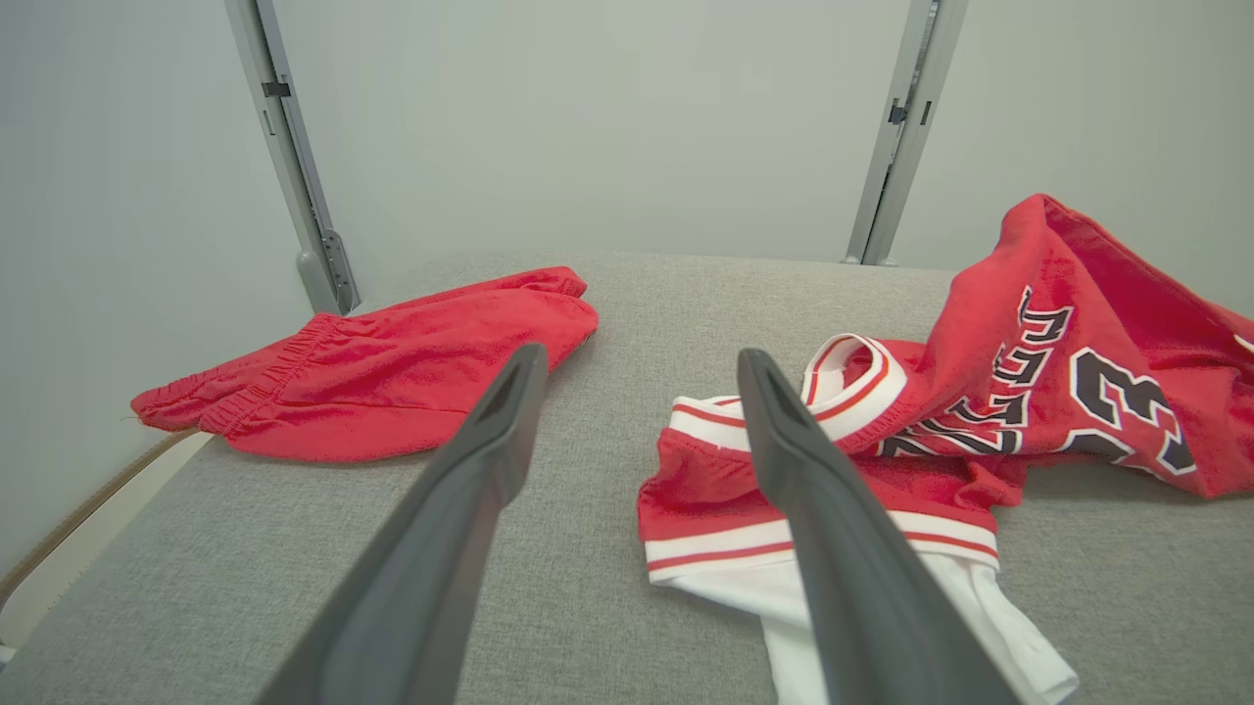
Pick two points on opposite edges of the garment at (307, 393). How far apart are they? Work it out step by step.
True size ~ 28.1 cm
Edge pixels: (153, 425), (585, 338)
Size in the image = sqrt((585 - 153)**2 + (425 - 338)**2) = 441 px
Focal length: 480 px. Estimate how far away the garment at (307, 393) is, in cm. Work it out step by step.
Distance from the camera = focal length * true size / size in the image = 480 * 28.1 / 441 = 30.6 cm
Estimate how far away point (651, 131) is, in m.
0.78
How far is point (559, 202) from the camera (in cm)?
85.0
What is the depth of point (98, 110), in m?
0.46
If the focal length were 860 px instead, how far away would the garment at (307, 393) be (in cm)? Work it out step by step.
Distance from the camera = focal length * true size / size in the image = 860 * 28.1 / 441 = 54.8 cm
